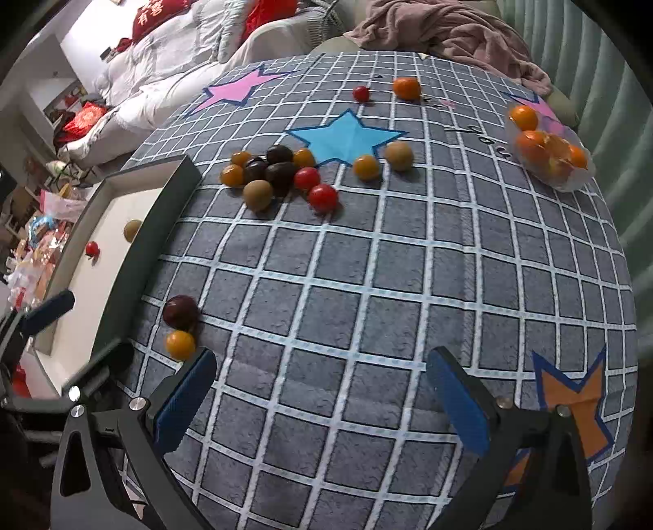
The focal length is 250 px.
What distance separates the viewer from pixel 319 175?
0.629 ft

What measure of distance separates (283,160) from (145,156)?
0.992 feet

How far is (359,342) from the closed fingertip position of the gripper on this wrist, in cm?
2.8

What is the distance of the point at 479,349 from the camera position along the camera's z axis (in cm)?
12.9

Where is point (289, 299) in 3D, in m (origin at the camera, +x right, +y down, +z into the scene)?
(-0.021, 0.013, 0.164)

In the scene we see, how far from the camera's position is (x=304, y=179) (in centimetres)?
19.0

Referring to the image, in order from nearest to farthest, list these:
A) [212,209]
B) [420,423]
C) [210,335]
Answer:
1. [420,423]
2. [210,335]
3. [212,209]

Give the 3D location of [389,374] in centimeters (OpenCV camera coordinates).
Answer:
(4.0, 5.5, 13.4)

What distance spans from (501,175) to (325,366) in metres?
0.235

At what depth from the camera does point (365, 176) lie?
0.191m

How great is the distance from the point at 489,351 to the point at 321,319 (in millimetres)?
111

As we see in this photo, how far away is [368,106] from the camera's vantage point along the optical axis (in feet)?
0.835

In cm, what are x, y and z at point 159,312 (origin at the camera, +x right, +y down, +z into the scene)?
(-13.3, 2.8, 17.6)

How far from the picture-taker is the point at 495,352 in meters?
0.126

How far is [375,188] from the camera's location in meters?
0.193

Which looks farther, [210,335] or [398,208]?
[398,208]

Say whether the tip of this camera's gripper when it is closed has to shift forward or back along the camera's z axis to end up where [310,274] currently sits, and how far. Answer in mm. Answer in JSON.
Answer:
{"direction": "forward", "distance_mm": 40}

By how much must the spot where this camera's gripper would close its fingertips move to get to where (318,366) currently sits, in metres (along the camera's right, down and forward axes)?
(-0.002, 0.015, 0.014)

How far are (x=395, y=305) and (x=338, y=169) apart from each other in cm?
13.1

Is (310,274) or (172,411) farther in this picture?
(310,274)

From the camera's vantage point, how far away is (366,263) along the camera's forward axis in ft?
0.547

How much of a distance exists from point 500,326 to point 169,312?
22.5 centimetres

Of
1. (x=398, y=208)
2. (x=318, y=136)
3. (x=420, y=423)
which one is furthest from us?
(x=318, y=136)

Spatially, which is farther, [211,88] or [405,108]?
[211,88]

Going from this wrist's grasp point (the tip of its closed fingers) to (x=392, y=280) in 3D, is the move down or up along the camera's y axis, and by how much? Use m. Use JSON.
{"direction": "up", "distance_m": 0.036}

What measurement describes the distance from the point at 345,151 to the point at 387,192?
0.219 ft

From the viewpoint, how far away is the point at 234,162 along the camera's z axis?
0.218 metres
